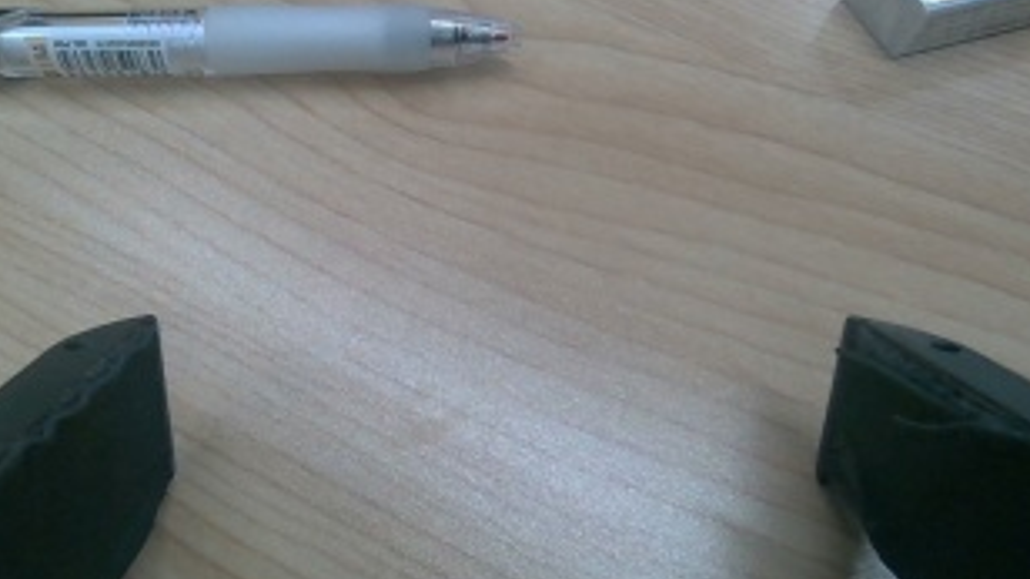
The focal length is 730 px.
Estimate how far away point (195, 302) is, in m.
0.110
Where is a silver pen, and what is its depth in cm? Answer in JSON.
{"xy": [262, 38], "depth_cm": 12.4}
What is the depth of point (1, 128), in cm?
12.6
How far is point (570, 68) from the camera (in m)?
0.132
